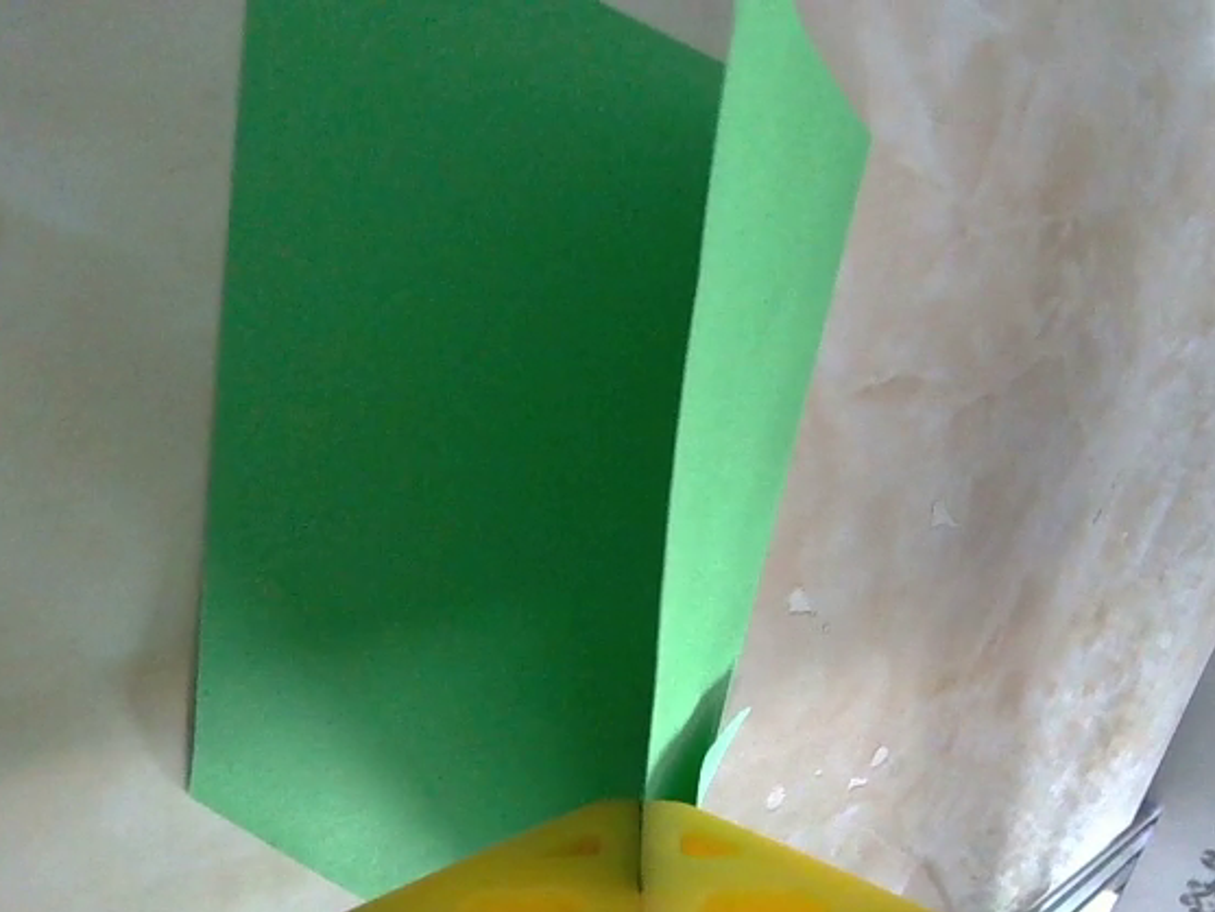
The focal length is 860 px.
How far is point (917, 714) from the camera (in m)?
0.243
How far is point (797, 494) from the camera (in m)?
0.163
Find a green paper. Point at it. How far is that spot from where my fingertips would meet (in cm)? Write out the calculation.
Where the fingertips would meet: pixel (641, 844), depth ≈ 9.4 cm
Green paper: pixel (470, 190), depth ≈ 8.8 cm
Forward = object depth − fingertip depth = 8.8 − 9.4 = -0.6 cm
Right of the fingertips ≈ -1.8 cm
Down from the fingertips ≈ -6.9 cm
Distance = √(forward² + right² + down²) = √((-0.6)² + (-1.8)² + (-6.9)²) = 7.2 cm
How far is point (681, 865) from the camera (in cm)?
7.5
